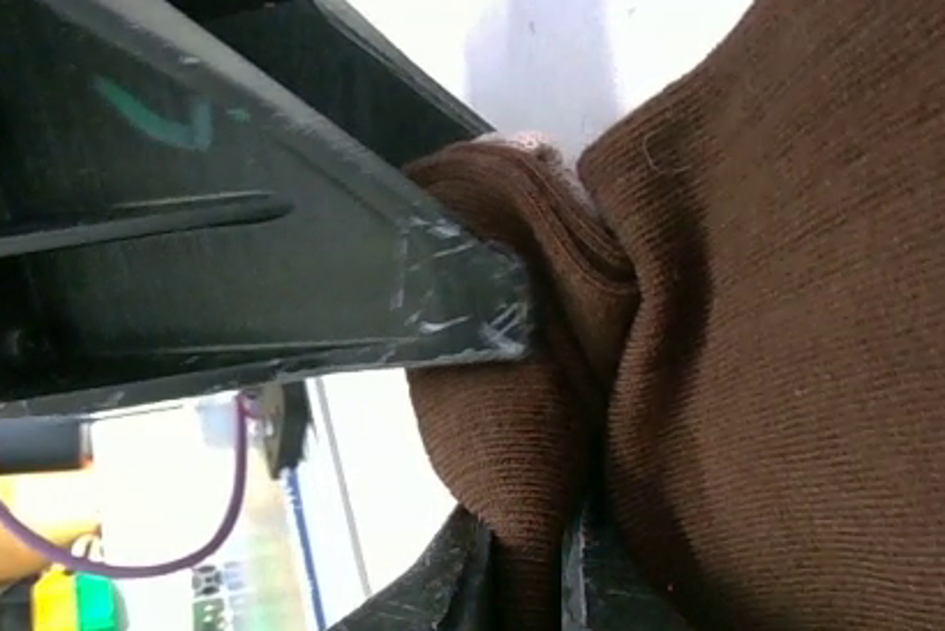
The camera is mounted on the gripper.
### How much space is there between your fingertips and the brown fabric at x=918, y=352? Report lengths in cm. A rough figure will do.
~8cm.

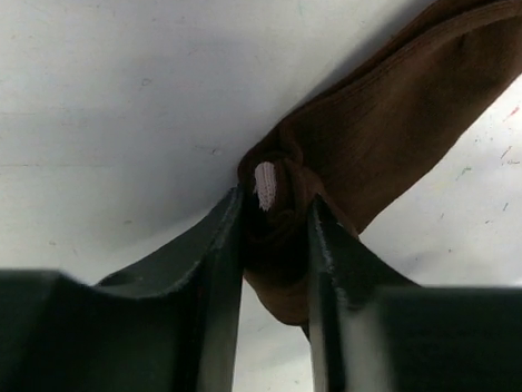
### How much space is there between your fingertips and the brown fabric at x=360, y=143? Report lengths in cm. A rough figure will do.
~4cm.

